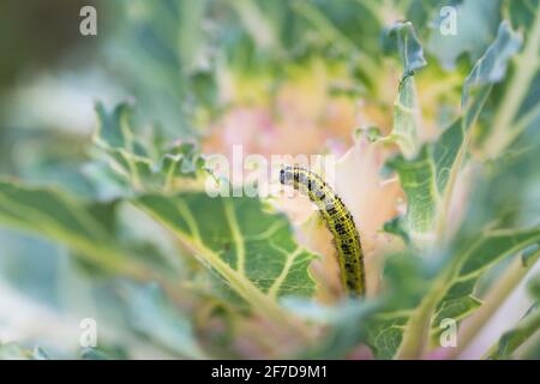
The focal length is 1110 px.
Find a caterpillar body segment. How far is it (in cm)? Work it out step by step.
Pixel: (334, 225)
Edges: (299, 166), (364, 294)
Size in the image = sqrt((364 - 299)^2 + (294 - 166)^2) = 144 px
Actual size: about 3.0 cm
Distance from the camera = focal length * actual size / size in the image = 1110 * 3.0 / 144 = 23.1 cm
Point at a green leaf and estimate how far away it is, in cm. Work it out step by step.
Pixel: (450, 147)
Edges: (409, 235), (508, 24)
Size in the image = sqrt((508 - 409)^2 + (235 - 24)^2) = 233 px
Actual size: about 4.7 cm
Distance from the camera = focal length * actual size / size in the image = 1110 * 4.7 / 233 = 22.4 cm
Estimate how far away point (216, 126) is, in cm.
28.9
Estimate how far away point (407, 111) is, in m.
0.232
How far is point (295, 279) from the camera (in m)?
0.233
